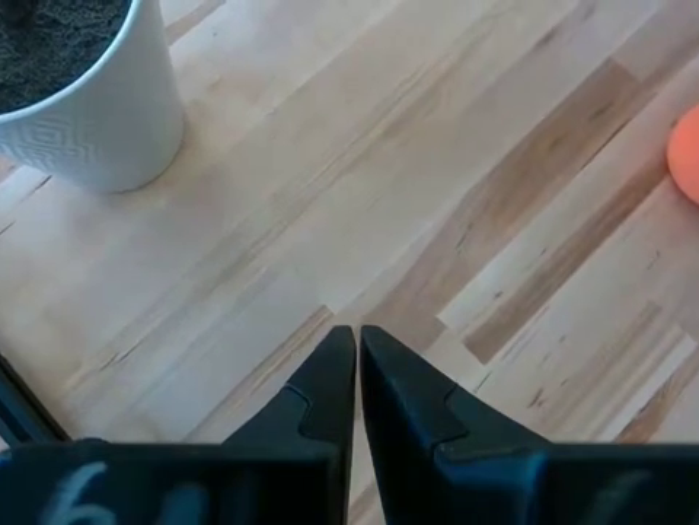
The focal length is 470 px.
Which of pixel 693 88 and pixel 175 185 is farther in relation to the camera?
pixel 693 88

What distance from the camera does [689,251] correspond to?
13.17 inches

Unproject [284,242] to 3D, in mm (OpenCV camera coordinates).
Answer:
(-44, -13, 314)

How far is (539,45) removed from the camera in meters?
0.35

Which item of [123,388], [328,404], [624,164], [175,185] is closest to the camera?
[328,404]

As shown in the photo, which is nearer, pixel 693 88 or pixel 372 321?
pixel 372 321

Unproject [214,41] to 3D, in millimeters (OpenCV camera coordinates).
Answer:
(-98, -160, 336)

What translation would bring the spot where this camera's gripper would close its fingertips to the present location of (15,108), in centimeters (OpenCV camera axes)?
(-15.0, -8.8, 8.7)

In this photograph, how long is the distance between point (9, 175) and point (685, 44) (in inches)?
19.48

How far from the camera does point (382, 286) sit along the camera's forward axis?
314mm

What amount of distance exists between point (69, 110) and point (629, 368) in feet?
1.15

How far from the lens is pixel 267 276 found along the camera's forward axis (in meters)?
0.31

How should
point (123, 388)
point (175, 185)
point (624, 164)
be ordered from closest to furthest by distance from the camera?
point (123, 388) < point (175, 185) < point (624, 164)

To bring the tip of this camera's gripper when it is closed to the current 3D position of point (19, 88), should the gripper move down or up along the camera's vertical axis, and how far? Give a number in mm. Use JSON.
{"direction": "up", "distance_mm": 97}

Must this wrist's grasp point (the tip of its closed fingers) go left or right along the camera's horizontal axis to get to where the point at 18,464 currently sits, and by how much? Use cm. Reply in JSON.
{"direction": "left", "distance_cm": 2.7}

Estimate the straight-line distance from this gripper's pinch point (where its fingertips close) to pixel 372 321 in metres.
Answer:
0.20

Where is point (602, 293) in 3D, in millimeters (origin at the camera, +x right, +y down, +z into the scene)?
(168, 21, 324)

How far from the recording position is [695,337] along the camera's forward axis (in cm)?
32.3

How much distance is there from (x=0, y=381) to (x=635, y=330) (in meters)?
0.41

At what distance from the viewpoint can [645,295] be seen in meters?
0.33

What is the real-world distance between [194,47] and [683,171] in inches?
13.68

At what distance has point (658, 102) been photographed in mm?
354

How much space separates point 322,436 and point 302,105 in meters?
0.31

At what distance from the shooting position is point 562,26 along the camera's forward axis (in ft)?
1.18

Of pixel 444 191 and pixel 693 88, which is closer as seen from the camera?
pixel 444 191

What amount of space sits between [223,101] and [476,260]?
207 mm

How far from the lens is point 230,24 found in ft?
1.11
